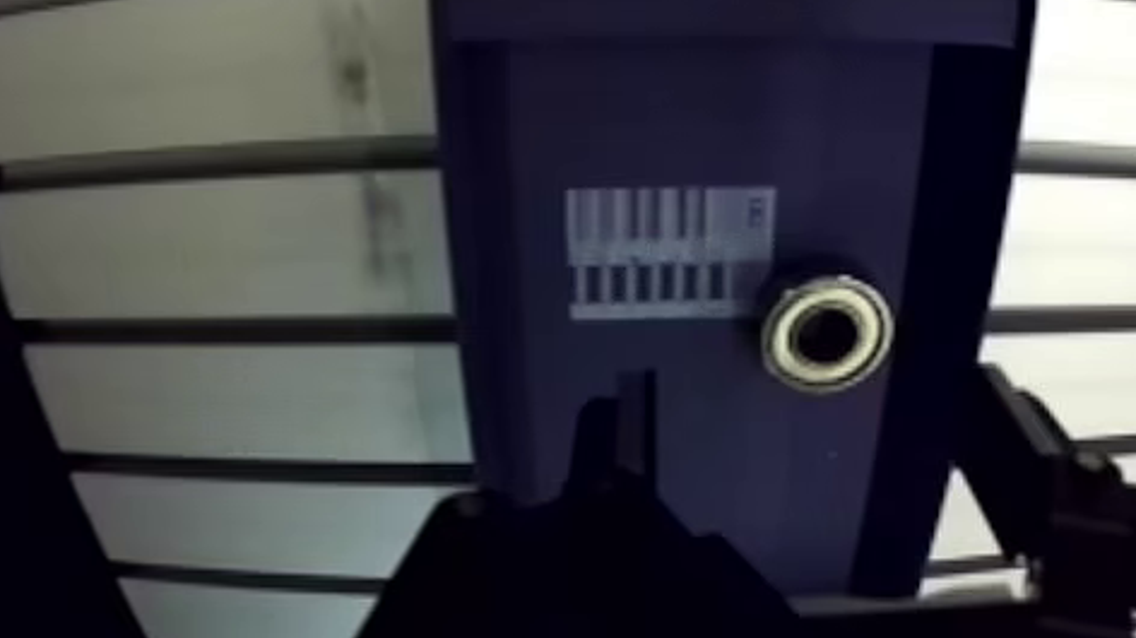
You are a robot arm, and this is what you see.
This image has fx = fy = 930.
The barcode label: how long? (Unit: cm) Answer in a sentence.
I'd put the barcode label at 5cm.
